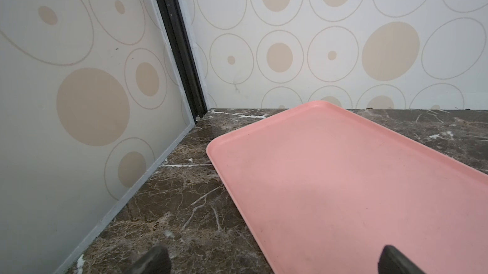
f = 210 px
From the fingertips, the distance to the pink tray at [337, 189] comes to 7.7 in.
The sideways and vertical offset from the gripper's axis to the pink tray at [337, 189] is 3.3 in right and 3.5 in down.
